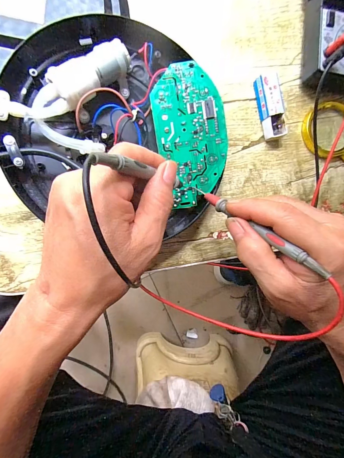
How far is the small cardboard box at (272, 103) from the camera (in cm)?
30.7
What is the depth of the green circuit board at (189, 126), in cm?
26.6
